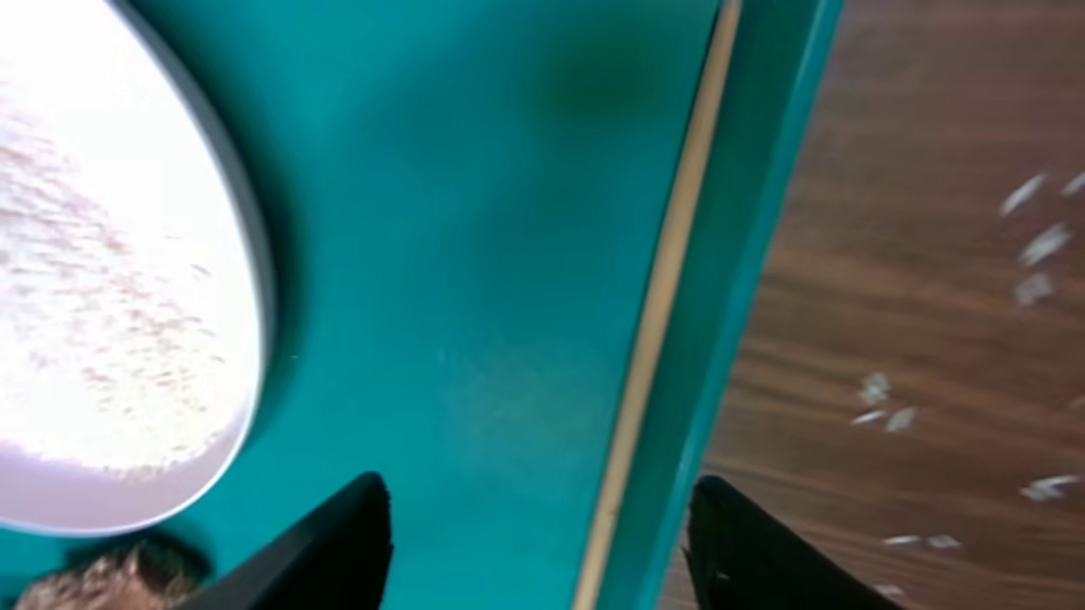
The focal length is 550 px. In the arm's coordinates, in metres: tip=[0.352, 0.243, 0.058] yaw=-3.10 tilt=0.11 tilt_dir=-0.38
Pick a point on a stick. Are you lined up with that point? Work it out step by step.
Stick: pixel (656, 319)
Going straight down, the gripper lands at: (562, 343)
Gap right in the picture ≈ 0.025 m
Gap up in the picture ≈ 0.009 m
Picture right, in the arm's axes = (cos(yaw), sin(yaw)) = (cos(-3.10), sin(-3.10)) = (-0.999, -0.042)
Picture up, in the arm's axes = (-sin(yaw), cos(yaw)) = (0.042, -0.999)
Move = gap right · picture right + gap up · picture up = 0.025 · (-0.999, -0.042) + 0.009 · (0.042, -0.999) = (-0.025, -0.010) m
New position = tip + move = (0.352, 0.243) + (-0.025, -0.010) = (0.327, 0.233) m
Distance to move = √((-0.025)² + (-0.010)²) = 0.027 m
Lined up (within 0.02 m)? 0.027 ≥ 0.02, so no
